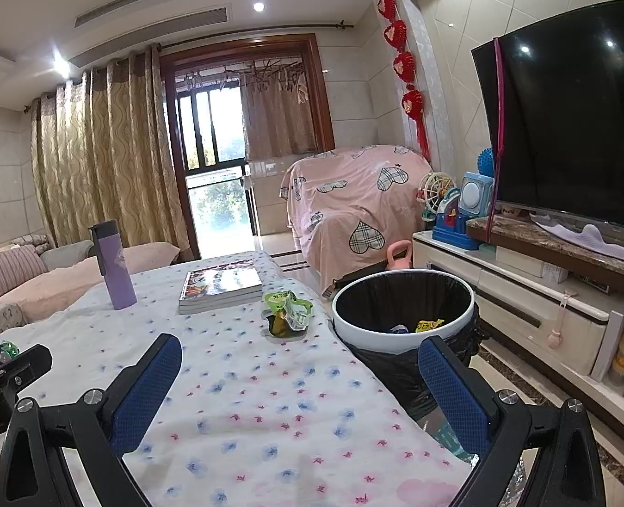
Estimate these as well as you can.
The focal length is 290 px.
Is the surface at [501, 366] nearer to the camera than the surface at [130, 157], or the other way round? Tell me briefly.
The surface at [501, 366] sits closer.
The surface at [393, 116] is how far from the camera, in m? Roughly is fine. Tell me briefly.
2.1 metres from the camera.
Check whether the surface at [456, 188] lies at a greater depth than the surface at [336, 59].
no
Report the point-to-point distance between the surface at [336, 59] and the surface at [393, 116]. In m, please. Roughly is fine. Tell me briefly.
About 0.8 metres apart.
